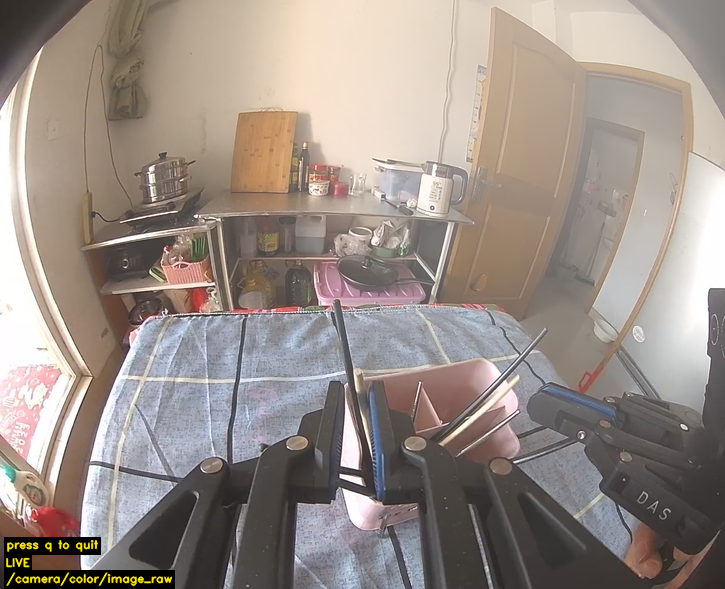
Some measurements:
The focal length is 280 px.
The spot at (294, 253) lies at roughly 1.4 metres from the camera.
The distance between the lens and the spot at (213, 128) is 1.0 metres.
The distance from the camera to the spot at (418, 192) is 1.1 metres.
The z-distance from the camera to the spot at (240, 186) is 1.2 metres.
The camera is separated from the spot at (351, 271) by 1.3 metres.
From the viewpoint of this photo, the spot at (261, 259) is 1.4 metres away.
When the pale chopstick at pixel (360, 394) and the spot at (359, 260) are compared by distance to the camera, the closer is the pale chopstick at pixel (360, 394).
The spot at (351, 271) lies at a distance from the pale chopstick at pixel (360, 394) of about 1.2 metres.
